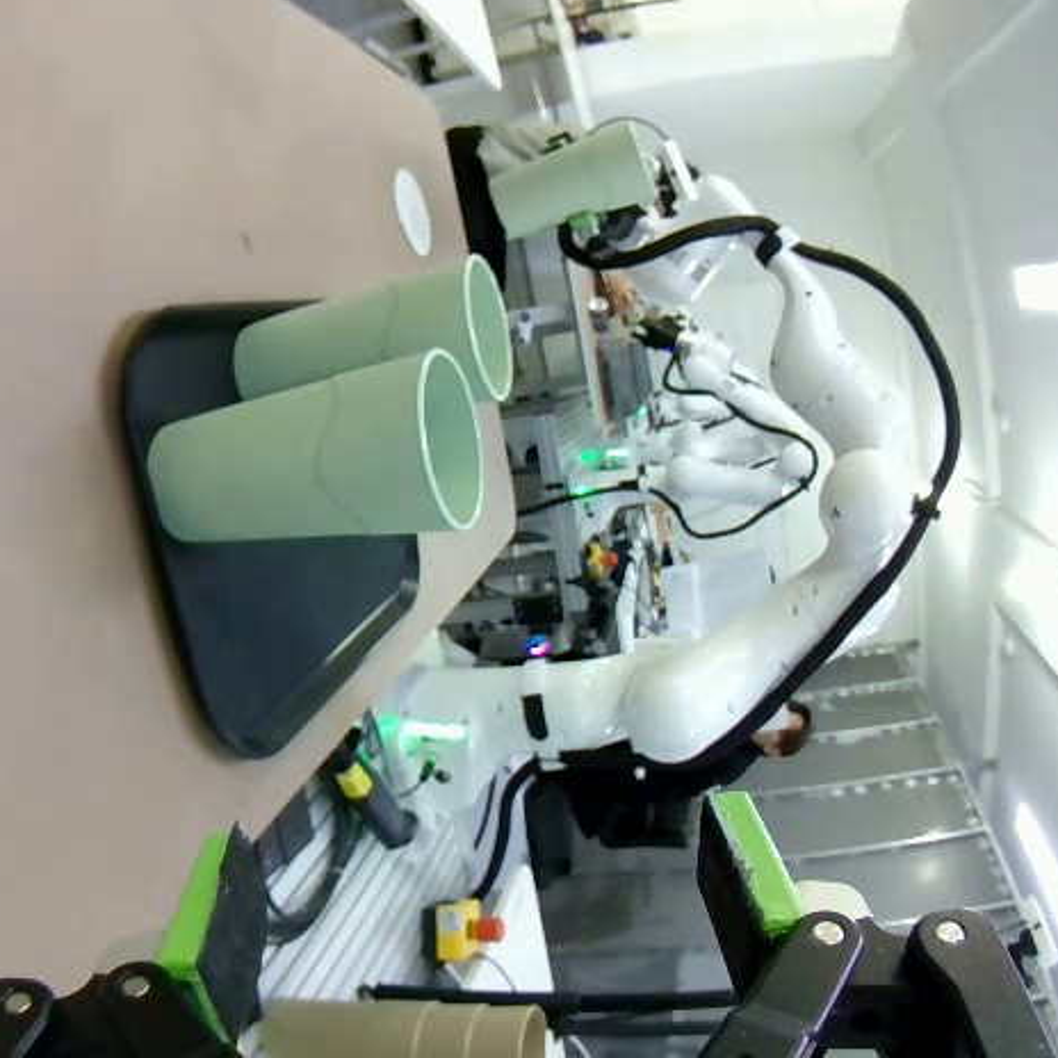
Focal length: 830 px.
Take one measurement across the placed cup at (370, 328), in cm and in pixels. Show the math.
True span ≈ 16.5 cm
Endpoints: (245, 328), (507, 328)
Apparent span = 507 - 245 = 262 px
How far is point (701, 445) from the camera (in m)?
2.483
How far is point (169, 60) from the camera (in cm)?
45.7
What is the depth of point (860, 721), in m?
4.502
